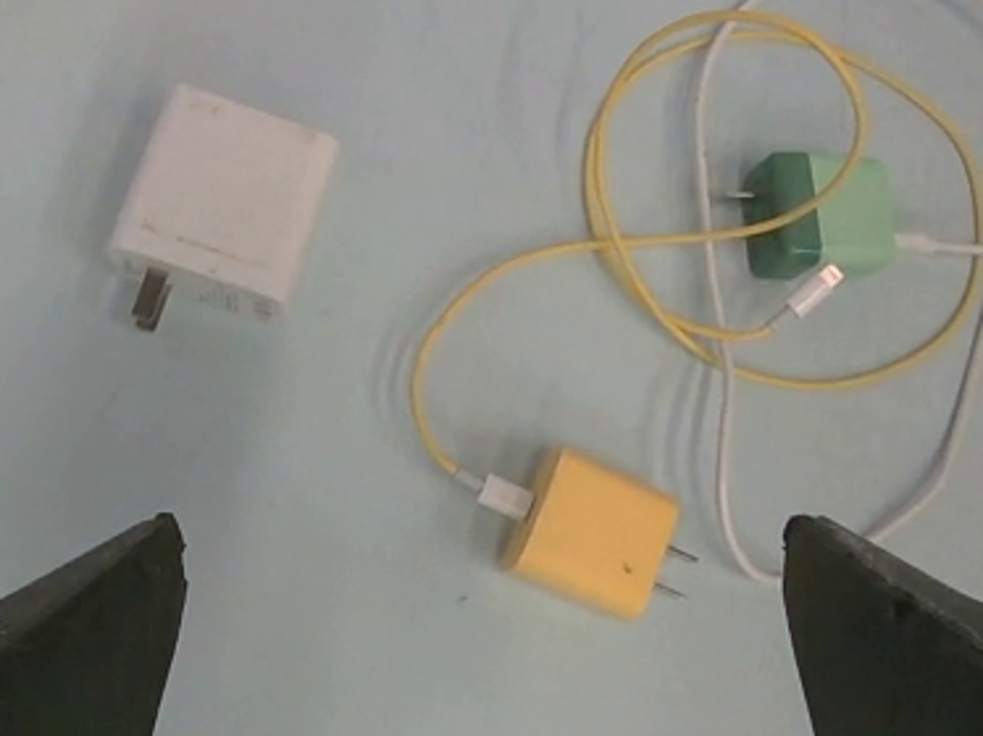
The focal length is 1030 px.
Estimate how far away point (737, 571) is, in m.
0.35
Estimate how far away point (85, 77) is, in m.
0.33
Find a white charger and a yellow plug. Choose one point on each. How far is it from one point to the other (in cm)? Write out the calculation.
White charger: at (229, 187), depth ≈ 30.1 cm
Yellow plug: at (597, 529), depth ≈ 30.9 cm
Difference across the image ≈ 14.8 cm
Depth difference = 30.9 - 30.1 = 0.8 cm
Total distance = sqrt(difference across the image^2 + depth difference^2) = sqrt(14.8^2 + 0.8^2) = 14.8 cm
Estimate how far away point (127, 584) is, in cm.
12.8
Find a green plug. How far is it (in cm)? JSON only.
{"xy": [847, 232], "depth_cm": 35.1}
